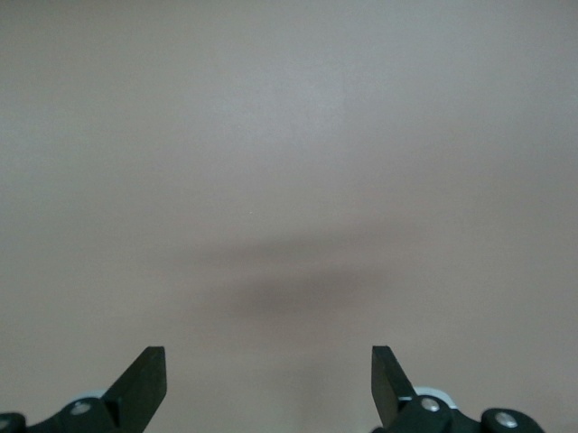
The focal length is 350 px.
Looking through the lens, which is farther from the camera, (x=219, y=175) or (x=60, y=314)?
(x=60, y=314)

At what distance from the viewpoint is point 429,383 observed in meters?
0.625

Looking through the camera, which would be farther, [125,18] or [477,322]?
[477,322]

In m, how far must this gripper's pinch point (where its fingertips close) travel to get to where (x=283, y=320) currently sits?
0.454

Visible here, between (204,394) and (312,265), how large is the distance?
0.312 meters

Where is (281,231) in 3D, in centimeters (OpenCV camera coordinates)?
(-1.7, 1.8, 57.6)

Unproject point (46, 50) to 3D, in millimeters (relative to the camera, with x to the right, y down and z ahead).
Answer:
(-372, -259, 527)

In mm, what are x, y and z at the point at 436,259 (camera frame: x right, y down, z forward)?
(242, 65, 583)

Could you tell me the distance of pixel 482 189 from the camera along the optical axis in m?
0.562

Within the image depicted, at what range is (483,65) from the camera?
1.730 ft

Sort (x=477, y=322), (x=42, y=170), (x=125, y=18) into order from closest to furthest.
(x=125, y=18), (x=42, y=170), (x=477, y=322)

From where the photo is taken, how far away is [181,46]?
0.525m

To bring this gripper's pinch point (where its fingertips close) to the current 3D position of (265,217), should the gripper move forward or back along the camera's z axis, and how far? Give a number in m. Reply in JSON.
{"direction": "forward", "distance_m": 0.408}

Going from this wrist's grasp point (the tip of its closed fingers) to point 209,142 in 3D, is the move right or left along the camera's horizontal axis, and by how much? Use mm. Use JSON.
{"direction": "left", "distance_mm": 119}

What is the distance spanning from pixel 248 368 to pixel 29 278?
0.408m

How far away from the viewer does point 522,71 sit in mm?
529

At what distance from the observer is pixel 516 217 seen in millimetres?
569

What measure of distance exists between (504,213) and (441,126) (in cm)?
17.9

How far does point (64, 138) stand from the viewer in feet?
1.807

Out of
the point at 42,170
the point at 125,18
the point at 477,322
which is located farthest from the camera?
the point at 477,322

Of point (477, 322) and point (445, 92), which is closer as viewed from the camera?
point (445, 92)

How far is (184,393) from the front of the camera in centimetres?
63.1

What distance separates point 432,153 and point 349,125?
0.138 metres

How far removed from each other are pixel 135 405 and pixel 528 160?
24.83 inches

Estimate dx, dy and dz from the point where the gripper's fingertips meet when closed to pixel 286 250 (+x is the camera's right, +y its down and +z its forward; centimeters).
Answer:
(0.2, -1.3, 41.8)

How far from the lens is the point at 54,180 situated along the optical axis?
1.847 ft
